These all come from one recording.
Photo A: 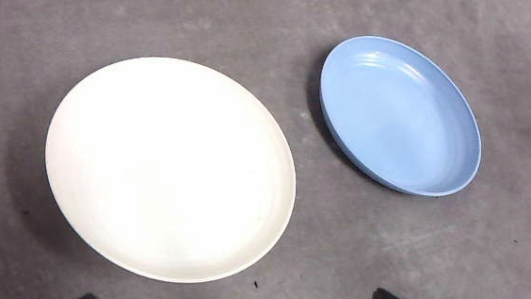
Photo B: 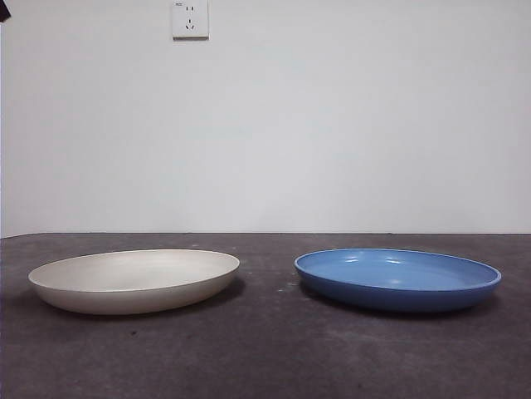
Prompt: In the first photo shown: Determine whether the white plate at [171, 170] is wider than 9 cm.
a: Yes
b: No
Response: a

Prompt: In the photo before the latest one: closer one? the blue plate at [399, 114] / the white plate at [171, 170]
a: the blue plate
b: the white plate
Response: b

